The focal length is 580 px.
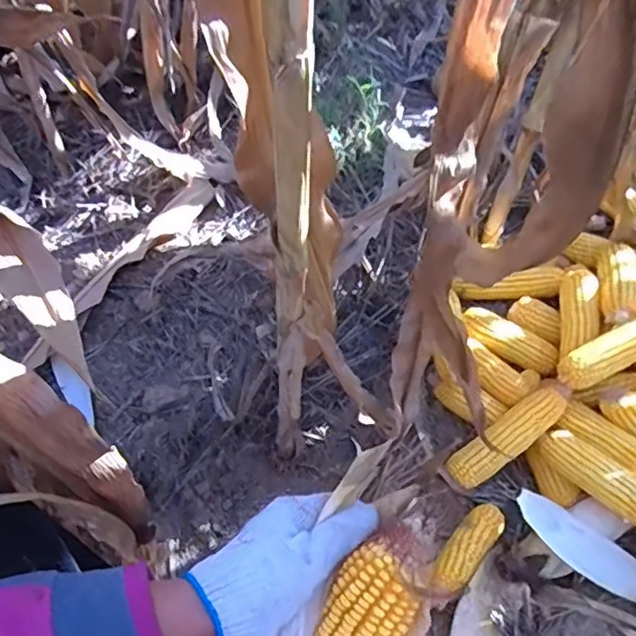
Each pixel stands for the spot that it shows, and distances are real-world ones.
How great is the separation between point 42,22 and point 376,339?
712 mm

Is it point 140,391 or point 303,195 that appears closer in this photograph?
point 303,195

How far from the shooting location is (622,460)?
846 millimetres

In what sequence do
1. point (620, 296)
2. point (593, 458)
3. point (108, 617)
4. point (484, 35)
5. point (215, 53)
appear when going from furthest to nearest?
point (620, 296)
point (593, 458)
point (484, 35)
point (215, 53)
point (108, 617)

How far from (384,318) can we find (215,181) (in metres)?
0.408

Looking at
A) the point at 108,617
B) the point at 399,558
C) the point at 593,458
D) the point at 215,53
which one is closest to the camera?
the point at 108,617

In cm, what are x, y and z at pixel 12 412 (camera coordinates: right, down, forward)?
(-18.5, 5.7, 33.0)

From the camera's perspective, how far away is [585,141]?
1.403ft

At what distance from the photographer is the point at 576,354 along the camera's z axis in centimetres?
87.9

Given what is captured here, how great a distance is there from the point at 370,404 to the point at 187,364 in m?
0.311

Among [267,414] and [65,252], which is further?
[65,252]

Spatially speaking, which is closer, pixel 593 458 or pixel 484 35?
pixel 484 35

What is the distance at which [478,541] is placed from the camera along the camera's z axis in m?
0.804

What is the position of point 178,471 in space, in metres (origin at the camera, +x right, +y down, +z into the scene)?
(-0.210, 0.230, 0.835)

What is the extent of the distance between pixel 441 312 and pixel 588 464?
320mm

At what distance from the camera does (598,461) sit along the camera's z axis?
826 mm

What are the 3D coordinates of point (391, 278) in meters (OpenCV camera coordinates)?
(0.127, -0.065, 1.075)

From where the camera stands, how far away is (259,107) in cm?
47.5

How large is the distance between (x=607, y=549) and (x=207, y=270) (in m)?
0.737

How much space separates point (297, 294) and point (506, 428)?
1.452ft

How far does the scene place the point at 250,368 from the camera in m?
0.898

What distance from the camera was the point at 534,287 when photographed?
40.25 inches

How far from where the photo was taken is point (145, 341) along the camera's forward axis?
939mm
